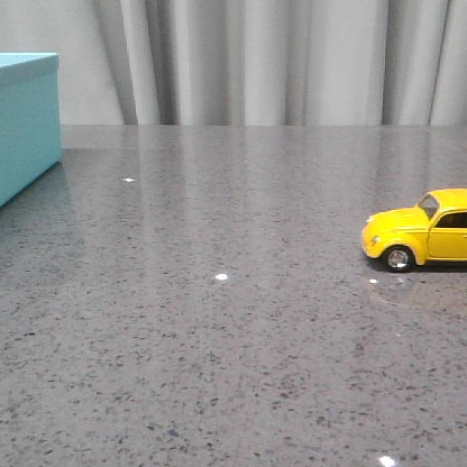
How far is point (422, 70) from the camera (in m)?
0.726
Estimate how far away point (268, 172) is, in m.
0.776
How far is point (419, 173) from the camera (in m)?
0.776
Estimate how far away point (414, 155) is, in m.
0.764
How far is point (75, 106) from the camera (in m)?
0.743
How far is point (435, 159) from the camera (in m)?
0.768
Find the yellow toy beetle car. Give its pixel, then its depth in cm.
(446, 225), 31.2 cm
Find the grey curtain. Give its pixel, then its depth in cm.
(122, 63), 79.1 cm
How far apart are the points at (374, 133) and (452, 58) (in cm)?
13.6
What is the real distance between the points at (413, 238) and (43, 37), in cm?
60.8
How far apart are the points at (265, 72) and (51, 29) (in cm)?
27.5
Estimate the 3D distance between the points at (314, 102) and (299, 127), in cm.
6.0
